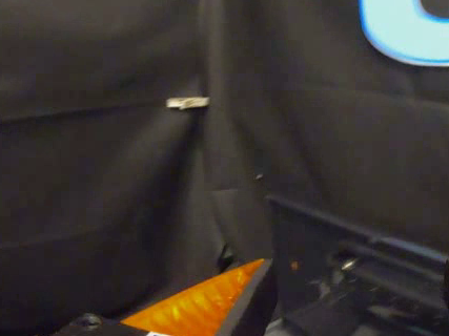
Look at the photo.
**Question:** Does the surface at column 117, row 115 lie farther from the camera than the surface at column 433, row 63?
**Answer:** yes

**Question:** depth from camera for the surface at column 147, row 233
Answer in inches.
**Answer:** 41.3 inches

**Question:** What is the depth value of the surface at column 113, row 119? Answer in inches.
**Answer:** 35.2 inches

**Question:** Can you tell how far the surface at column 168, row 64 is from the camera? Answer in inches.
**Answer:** 36.3 inches

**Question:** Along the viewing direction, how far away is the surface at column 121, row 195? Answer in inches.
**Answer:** 38.0 inches

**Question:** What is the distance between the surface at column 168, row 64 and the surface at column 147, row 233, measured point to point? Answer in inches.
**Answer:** 22.3 inches

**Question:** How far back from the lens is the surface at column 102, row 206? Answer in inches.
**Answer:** 37.2 inches

